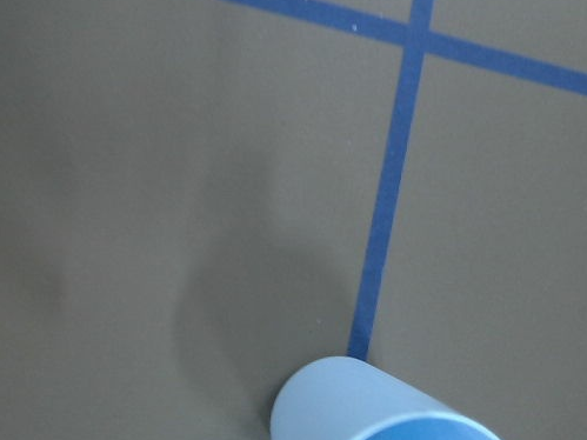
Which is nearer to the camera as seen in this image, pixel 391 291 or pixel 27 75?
pixel 27 75

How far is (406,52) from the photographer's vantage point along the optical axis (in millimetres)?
249

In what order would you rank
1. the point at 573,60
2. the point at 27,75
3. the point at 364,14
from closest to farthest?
1. the point at 27,75
2. the point at 364,14
3. the point at 573,60

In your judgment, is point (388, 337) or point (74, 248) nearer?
point (74, 248)

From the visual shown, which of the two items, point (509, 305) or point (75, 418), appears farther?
point (509, 305)

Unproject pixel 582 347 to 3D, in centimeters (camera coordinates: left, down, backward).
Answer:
(-14.5, 6.4, -28.1)

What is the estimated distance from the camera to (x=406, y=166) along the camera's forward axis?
255 mm

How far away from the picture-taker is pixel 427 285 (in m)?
0.262

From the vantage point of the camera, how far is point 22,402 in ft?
0.773

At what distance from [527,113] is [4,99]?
0.731 ft

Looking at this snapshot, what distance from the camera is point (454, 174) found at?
0.259 metres

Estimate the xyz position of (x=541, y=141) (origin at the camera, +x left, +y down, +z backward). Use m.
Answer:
(-0.118, -0.037, -0.266)

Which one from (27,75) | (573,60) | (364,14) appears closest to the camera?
(27,75)

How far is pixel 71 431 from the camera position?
0.240m

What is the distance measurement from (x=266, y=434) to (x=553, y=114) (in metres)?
0.198

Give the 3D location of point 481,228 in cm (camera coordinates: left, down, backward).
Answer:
(-8.8, 0.4, -26.4)

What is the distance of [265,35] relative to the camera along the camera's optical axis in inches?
9.38

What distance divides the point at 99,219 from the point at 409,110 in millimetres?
139

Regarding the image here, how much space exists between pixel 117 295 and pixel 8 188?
0.190ft

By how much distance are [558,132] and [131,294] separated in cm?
20.7

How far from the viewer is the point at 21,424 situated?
0.237 metres

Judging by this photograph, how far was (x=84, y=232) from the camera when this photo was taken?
0.233m
